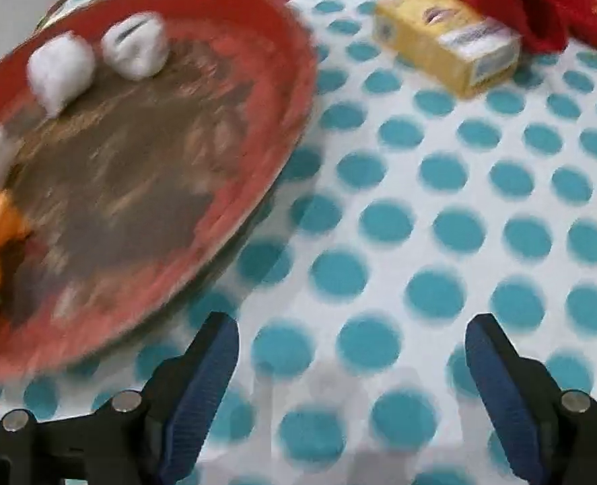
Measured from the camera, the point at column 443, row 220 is 17.8 centimetres away.
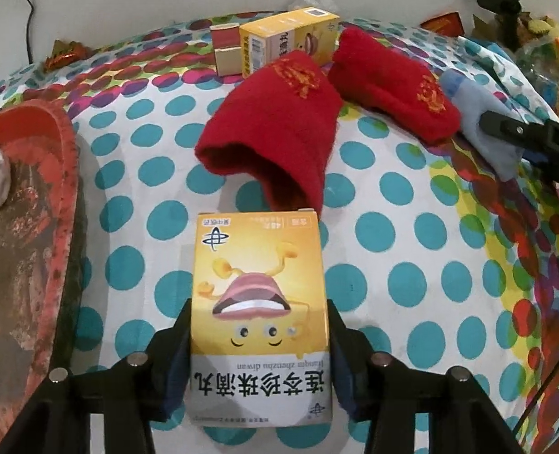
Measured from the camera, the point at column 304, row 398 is 8.2 centimetres away.
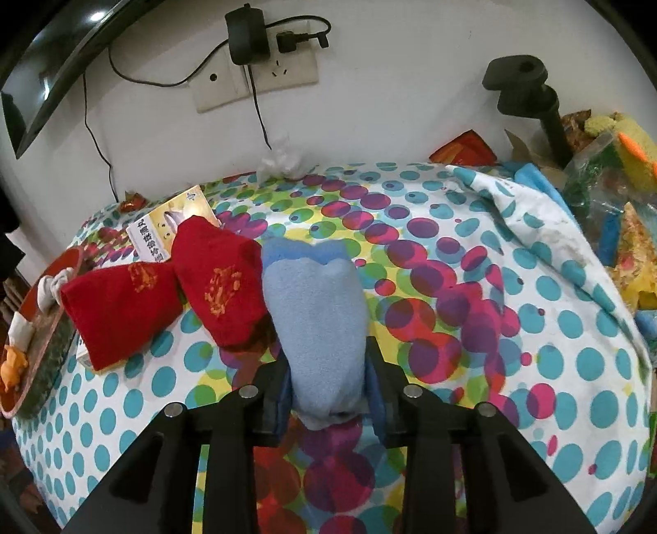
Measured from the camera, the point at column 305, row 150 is 29.9 centimetres away.
